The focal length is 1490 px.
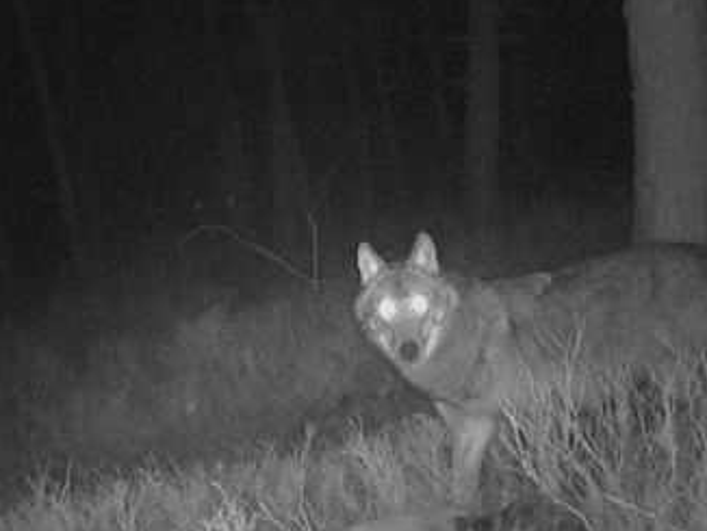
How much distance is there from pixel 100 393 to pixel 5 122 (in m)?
34.0

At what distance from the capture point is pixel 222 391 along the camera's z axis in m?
13.4

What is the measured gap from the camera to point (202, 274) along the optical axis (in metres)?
19.1

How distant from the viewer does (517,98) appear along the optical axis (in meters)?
31.2

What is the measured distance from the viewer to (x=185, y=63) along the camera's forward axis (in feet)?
130

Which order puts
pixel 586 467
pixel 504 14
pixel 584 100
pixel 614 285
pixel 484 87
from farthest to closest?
pixel 584 100 > pixel 504 14 > pixel 484 87 > pixel 614 285 > pixel 586 467

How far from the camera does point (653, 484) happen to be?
5.97 m

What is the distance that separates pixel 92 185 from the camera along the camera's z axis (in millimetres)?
38074

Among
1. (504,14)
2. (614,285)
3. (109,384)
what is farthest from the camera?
(504,14)

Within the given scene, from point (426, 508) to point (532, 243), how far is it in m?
9.07

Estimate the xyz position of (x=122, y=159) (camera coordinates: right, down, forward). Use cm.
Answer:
(-682, -313, 4402)

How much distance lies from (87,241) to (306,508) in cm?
2407

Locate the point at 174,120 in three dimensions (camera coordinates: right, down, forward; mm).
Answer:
(-5123, -4152, 42743)

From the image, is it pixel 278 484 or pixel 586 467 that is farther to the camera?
pixel 278 484

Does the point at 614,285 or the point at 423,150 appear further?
the point at 423,150

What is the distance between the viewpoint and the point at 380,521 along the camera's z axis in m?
6.57

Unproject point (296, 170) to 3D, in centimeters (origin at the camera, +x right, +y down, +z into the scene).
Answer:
(-100, -165, 2593)

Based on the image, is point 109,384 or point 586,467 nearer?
point 586,467

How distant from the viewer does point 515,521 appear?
20.6ft

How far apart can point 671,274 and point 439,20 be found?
2900cm

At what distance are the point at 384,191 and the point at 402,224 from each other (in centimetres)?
1512

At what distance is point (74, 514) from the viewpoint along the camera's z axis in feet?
26.7

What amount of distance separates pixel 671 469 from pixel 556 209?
11696 millimetres
